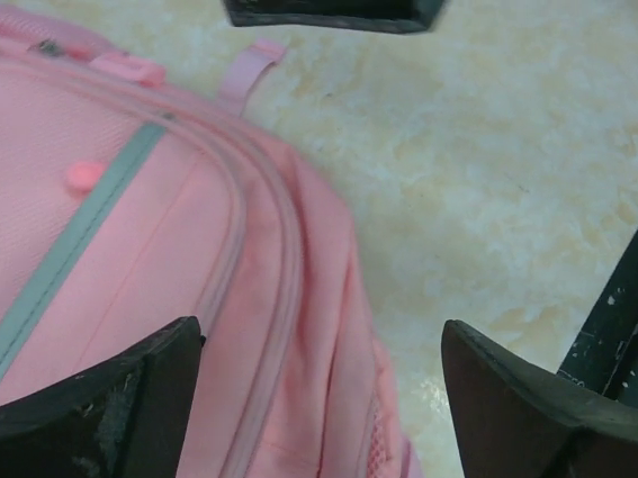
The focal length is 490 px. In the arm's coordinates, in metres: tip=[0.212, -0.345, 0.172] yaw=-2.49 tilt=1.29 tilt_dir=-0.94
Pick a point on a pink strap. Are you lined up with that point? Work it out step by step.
Pink strap: at (264, 53)
Going straight down, the gripper lands at: (305, 372)
Offset right in the image ~ -0.032 m
Offset up in the image ~ 0.273 m
Image right, in the arm's axes = (cos(yaw), sin(yaw)) = (cos(-2.49), sin(-2.49)) = (-0.795, -0.606)
Image up, in the arm's axes = (-sin(yaw), cos(yaw)) = (0.606, -0.795)
Move = offset right * image right + offset up * image up = -0.032 * (-0.795, -0.606) + 0.273 * (0.606, -0.795) = (0.191, -0.198) m
Goal = tip + move = (0.212, -0.345) + (0.191, -0.198) = (0.403, -0.543) m
Length of the move = sqrt(0.191**2 + (-0.198)**2) = 0.275 m
Lined up (within 0.02 m)? 0.275 >= 0.02, so no
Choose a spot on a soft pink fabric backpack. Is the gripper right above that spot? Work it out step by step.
Soft pink fabric backpack: at (39, 173)
Going straight down, the gripper lands at: (305, 372)
Offset right in the image ~ -0.108 m
Offset up in the image ~ 0.067 m
Image right, in the arm's axes = (cos(yaw), sin(yaw)) = (cos(-2.49), sin(-2.49)) = (-0.795, -0.606)
Image up, in the arm's axes = (-sin(yaw), cos(yaw)) = (0.606, -0.795)
Move = offset right * image right + offset up * image up = -0.108 * (-0.795, -0.606) + 0.067 * (0.606, -0.795) = (0.126, 0.012) m
Goal = tip + move = (0.212, -0.345) + (0.126, 0.012) = (0.338, -0.333) m
Length of the move = sqrt(0.126**2 + 0.012**2) = 0.127 m
Lined up (within 0.02 m)? 0.127 >= 0.02, so no
